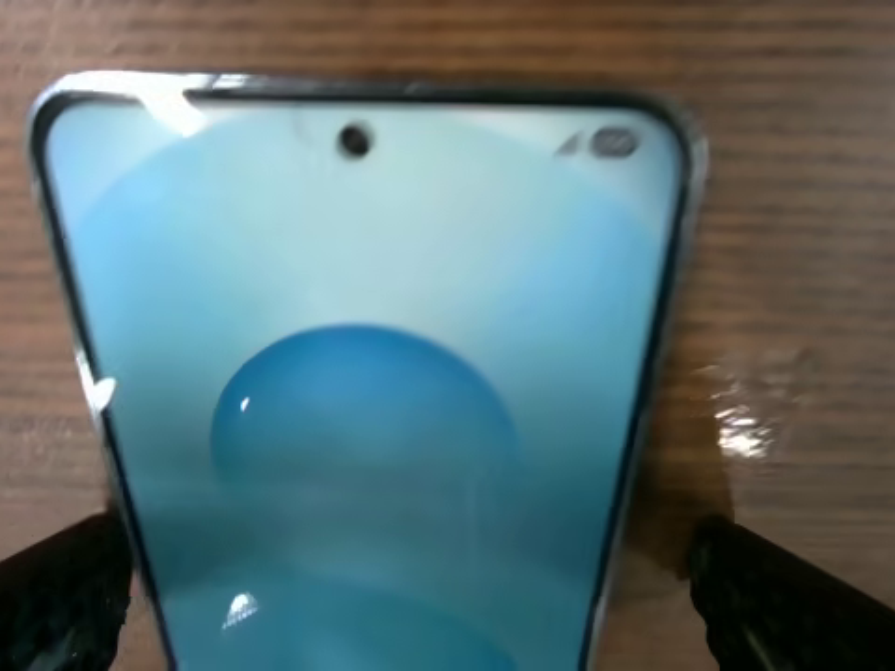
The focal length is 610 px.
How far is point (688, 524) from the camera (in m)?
0.096
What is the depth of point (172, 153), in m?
0.064
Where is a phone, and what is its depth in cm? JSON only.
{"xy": [370, 260], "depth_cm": 6.7}
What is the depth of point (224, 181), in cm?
6.5
